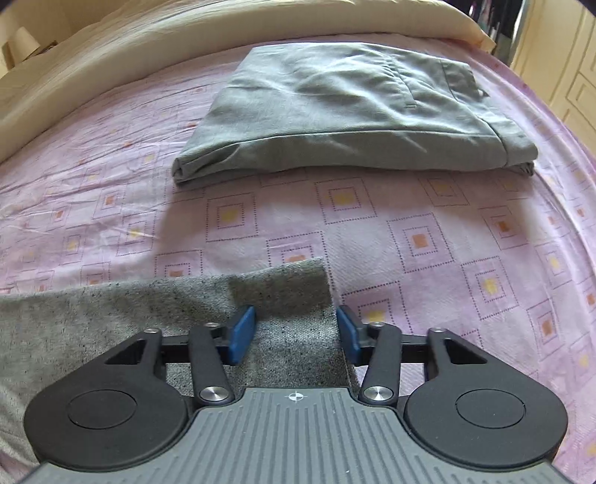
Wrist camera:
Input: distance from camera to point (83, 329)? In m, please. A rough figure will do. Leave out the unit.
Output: 0.13
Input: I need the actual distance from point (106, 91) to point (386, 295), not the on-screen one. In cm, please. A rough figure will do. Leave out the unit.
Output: 54
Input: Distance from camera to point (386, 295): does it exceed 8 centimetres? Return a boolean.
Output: True
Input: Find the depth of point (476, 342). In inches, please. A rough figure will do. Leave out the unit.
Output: 5
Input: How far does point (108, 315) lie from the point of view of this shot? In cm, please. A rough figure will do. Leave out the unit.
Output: 13
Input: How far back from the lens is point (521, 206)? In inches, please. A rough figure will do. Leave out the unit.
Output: 7
